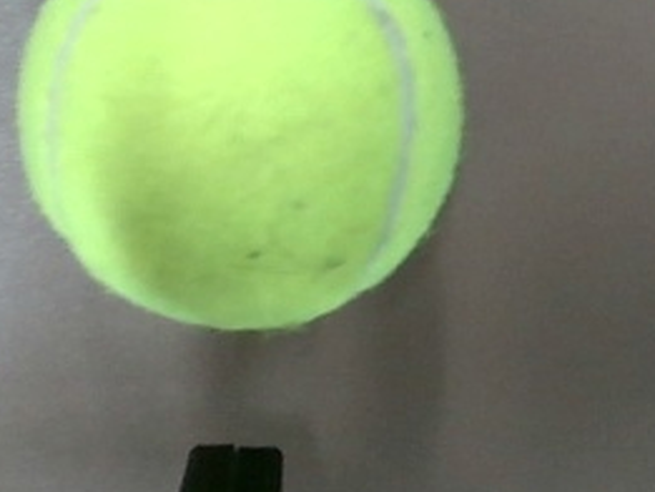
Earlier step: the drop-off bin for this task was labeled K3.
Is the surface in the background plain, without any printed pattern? Yes, it's plain.
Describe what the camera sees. A bright yellow-green tennis ball sits on a plain grayish-brown surface, with its top cut off by the edge of the photo. The black tip of the gripper shows at the bottom, and soft shadows fall on the surface.
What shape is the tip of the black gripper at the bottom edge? It looks roughly rectangular, with a thin line down the middle.
What's the length of the vector from point (490, 58) to the ball seen at (242, 114)? Answer in a sentence. The real-world distance between point (490, 58) and the ball seen at (242, 114) is approximately 0.068m.
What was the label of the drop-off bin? The drop-off bin was labeled K3.
